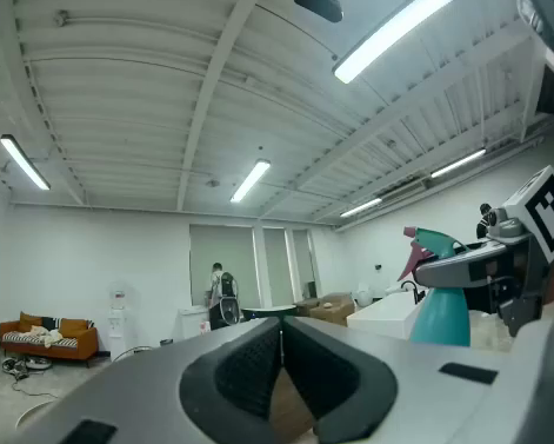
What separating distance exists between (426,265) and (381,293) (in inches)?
214.49

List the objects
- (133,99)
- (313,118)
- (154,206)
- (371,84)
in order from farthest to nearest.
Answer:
(154,206), (313,118), (371,84), (133,99)

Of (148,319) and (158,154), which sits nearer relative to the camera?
(158,154)

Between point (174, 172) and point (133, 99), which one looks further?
point (174, 172)

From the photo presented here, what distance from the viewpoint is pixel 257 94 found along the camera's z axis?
149.6 cm

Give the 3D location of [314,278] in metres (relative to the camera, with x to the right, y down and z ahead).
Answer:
(1.066, 1.600, 4.817)

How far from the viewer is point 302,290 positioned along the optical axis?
4.520 m

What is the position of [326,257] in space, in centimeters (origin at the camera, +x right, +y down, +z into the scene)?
(146.9, 104.9, 510.0)

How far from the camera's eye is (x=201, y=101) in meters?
1.336

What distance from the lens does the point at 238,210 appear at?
12.915 ft

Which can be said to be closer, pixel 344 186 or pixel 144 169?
pixel 144 169

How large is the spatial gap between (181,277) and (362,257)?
485.4cm

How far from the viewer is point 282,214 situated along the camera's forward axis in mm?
4507

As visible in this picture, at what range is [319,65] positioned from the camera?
124.9cm

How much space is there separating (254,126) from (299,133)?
0.572m

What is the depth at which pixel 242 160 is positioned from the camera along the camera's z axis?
2448mm

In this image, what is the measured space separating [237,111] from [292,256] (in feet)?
12.085

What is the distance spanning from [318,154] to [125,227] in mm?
3613

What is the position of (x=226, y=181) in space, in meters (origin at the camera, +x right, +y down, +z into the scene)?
(-0.856, -0.682, 2.905)

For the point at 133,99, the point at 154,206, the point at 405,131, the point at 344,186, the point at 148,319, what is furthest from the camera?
the point at 344,186

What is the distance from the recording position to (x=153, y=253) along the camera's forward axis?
9.388 feet

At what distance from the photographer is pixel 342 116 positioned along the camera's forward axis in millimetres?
1852

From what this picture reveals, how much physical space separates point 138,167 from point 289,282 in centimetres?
397.7
